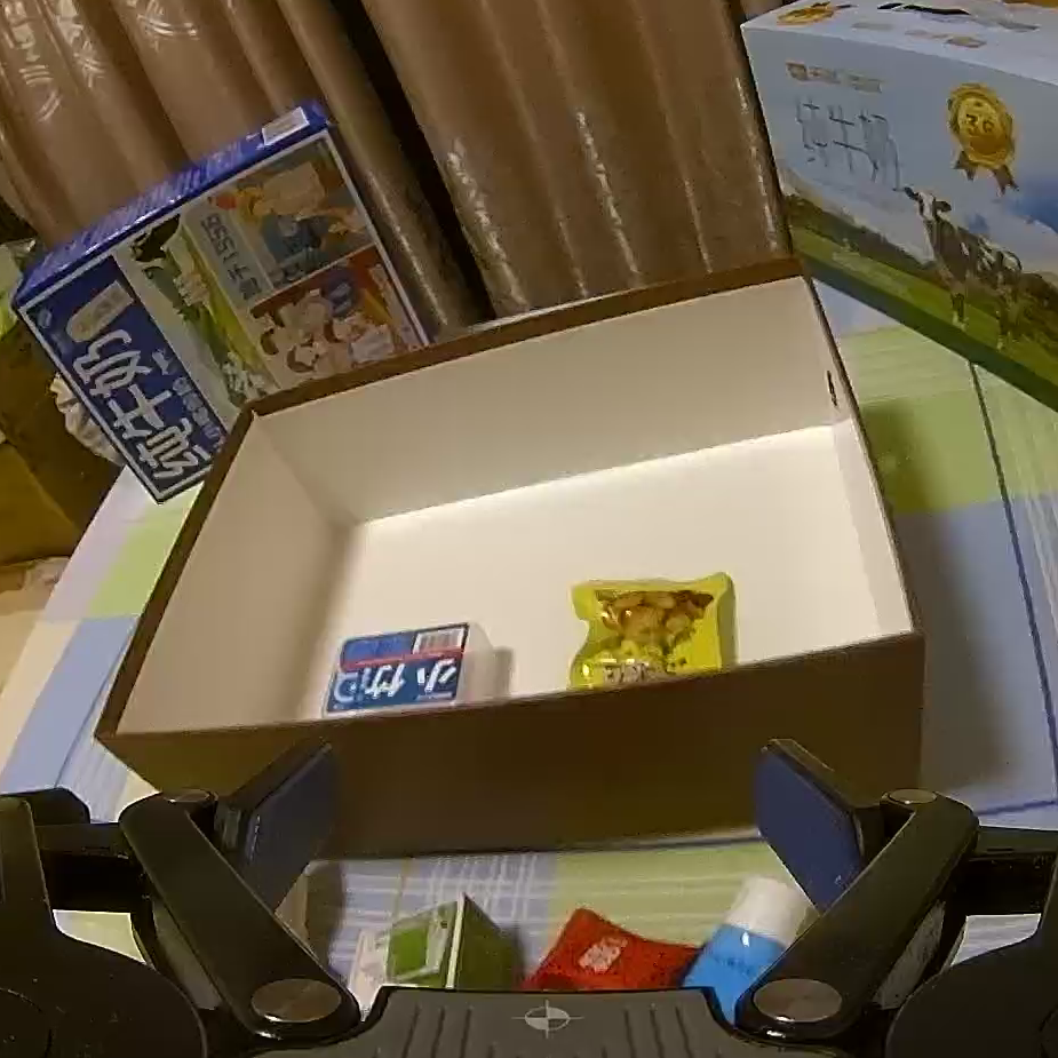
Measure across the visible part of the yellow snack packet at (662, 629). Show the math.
Real size ≈ 7.0 cm
Edges: (588, 634), (731, 626)
Size in the image = √((731 - 588)² + (634 - 626)²) = 143 px
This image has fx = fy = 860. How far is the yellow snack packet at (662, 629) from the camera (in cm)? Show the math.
Distance = focal length × real size / size in the image = 860 × 7.0 / 143 = 42.1 cm
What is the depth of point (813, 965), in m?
0.062
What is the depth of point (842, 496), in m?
0.447
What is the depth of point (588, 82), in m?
1.320
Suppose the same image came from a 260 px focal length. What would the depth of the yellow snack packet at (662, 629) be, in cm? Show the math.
Distance = focal length × real size / size in the image = 260 × 7.0 / 143 = 12.7 cm
